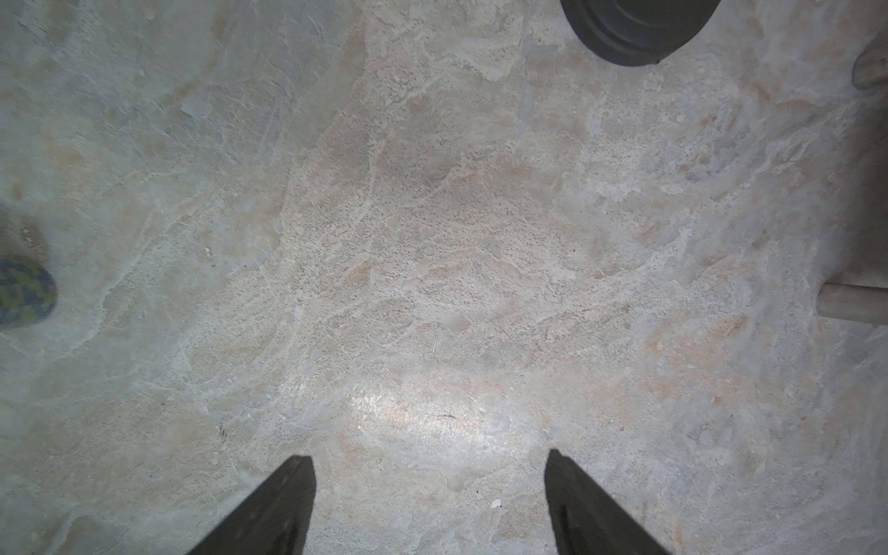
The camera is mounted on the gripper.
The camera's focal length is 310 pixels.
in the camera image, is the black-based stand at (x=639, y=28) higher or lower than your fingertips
In the camera image, the black-based stand at (x=639, y=28) appears higher than the fingertips.
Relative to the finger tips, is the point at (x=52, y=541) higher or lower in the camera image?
The point at (x=52, y=541) is lower in the camera image.
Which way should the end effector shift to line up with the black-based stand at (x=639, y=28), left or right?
It's right for the black-based stand at (x=639, y=28).
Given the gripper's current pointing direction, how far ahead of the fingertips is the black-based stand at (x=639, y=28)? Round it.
The black-based stand at (x=639, y=28): 7 in.
